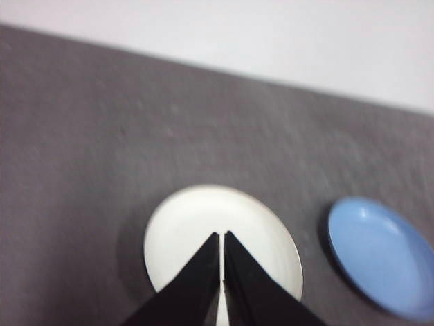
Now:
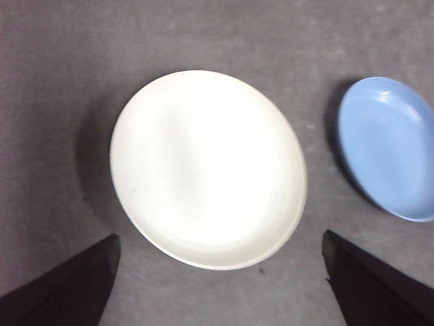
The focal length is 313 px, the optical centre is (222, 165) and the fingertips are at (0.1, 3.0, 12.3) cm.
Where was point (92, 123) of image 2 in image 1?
[127, 230]
